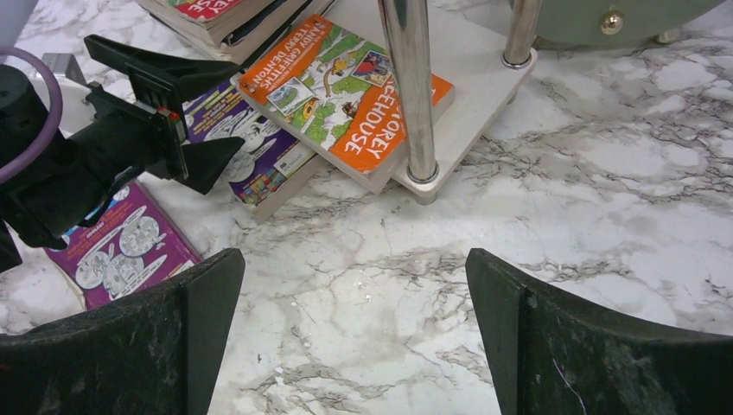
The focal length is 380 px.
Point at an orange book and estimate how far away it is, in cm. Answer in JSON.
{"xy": [319, 84], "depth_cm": 38.9}
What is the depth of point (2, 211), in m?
0.26
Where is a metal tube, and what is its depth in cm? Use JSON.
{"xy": [413, 47], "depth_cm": 20.8}
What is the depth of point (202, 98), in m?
0.51
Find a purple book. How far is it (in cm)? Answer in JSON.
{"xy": [123, 254], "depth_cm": 43.8}
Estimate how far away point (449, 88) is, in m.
0.37
